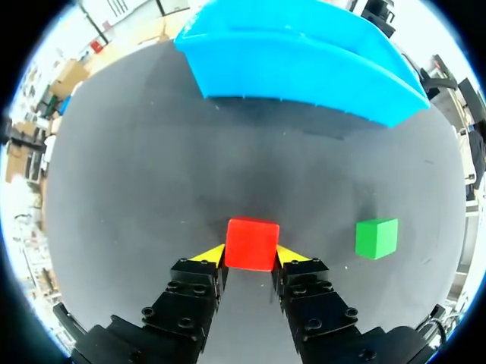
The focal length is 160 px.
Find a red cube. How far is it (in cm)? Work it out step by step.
Pixel: (252, 238)
Edge pixels: (226, 241), (276, 247)
Size in the image = sqrt((276 - 226)**2 + (247 - 241)**2) = 50 px
True size ~ 2.9 cm
Depth = focal length * true size / size in the image = 160 * 2.9 / 50 = 9.3 cm
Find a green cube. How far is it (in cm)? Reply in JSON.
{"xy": [377, 235], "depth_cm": 8.9}
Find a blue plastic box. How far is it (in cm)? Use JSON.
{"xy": [329, 61], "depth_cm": 7.3}
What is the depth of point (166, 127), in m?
0.126
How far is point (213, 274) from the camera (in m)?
0.073
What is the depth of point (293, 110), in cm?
13.0
